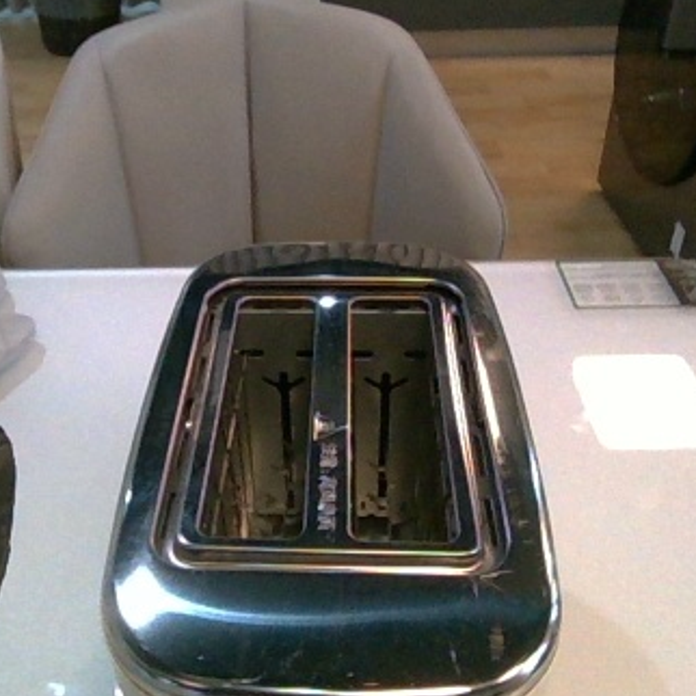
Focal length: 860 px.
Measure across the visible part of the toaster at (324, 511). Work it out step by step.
Physical size ≈ 14.9 cm
Endpoints: (117, 511), (545, 511)
Size in pixels = 545 - 117 = 428 px
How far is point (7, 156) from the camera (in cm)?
88.1
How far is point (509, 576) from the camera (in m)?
0.27
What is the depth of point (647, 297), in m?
0.73
